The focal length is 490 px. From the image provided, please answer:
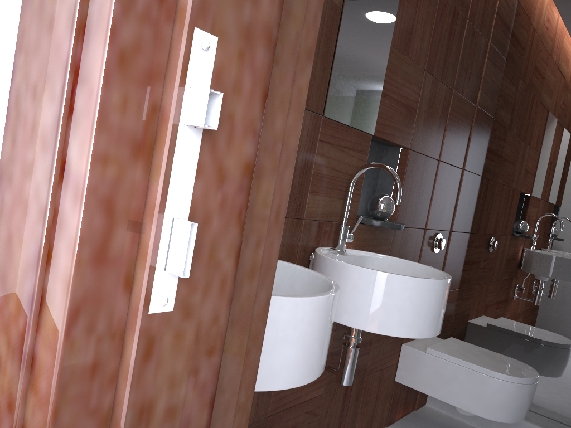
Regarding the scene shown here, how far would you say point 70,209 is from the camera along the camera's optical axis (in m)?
0.22

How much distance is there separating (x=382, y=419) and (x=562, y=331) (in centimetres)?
100

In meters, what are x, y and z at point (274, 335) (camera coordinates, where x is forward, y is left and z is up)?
(0.84, 0.02, -0.21)

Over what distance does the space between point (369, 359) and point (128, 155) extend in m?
1.98

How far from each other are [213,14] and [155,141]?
67 mm

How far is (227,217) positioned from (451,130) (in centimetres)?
220

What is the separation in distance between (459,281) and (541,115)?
0.97m

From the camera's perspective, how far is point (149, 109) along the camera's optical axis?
0.75 feet

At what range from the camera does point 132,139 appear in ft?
0.74

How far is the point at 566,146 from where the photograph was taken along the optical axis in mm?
2470

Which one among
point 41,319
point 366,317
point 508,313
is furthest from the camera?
point 508,313

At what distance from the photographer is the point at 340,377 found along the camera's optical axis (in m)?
1.55

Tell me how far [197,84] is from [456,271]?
8.69 ft

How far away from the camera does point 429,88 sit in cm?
203

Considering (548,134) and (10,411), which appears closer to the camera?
(10,411)

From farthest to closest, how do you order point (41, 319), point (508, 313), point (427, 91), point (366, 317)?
point (508, 313)
point (427, 91)
point (366, 317)
point (41, 319)

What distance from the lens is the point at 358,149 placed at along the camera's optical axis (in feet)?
5.54

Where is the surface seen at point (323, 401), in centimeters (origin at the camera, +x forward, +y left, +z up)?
(181, -14, -69)

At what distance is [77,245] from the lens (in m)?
0.21

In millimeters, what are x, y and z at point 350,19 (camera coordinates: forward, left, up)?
(1506, -198, 594)

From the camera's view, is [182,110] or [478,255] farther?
[478,255]

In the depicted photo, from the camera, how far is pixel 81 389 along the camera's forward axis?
228 mm
